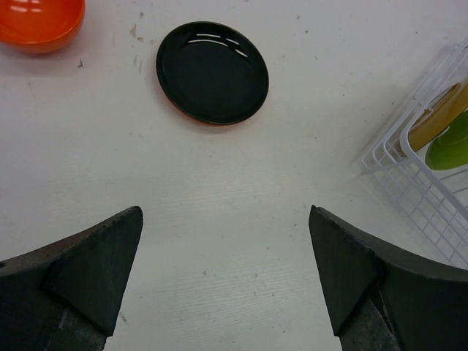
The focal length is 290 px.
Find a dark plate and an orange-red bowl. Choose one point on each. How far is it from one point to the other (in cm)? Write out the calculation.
Dark plate: at (212, 71), depth ≈ 38.1 cm
Orange-red bowl: at (34, 25), depth ≈ 32.4 cm
Difference across the image ≈ 20.1 cm
Depth difference = 38.1 - 32.4 = 5.7 cm
Distance = √(difference across the image² + depth difference²) = √(20.1² + 5.7²) = 20.9 cm
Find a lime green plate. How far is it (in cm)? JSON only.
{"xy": [447, 151], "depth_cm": 36.0}
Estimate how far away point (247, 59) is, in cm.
39.9
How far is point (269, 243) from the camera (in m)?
0.37
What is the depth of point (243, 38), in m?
0.40
